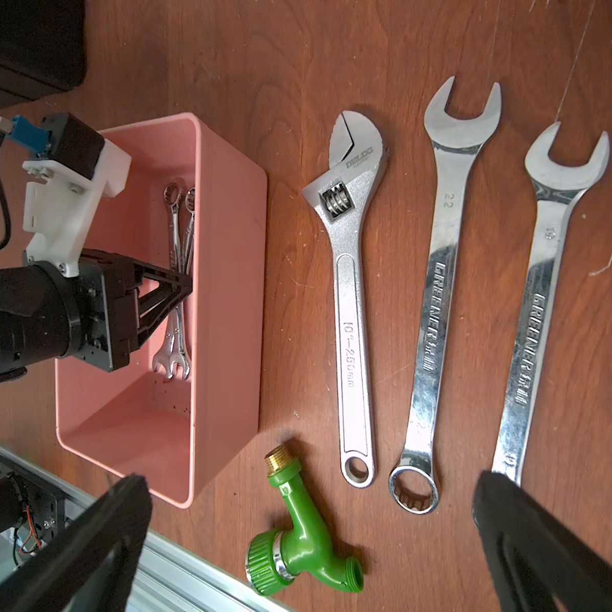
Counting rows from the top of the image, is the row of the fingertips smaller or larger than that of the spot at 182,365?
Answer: larger
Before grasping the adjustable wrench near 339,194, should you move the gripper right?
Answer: yes
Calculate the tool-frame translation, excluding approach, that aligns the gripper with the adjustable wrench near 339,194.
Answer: 0.012 metres to the right, 0.045 metres up
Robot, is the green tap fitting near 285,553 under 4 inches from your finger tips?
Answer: no
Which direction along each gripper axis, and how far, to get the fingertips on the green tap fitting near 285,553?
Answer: 0.026 metres to the left, 0.182 metres down, 0.088 metres forward
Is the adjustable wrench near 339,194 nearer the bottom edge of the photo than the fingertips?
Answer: no
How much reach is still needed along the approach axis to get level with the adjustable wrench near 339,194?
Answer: 0.178 metres
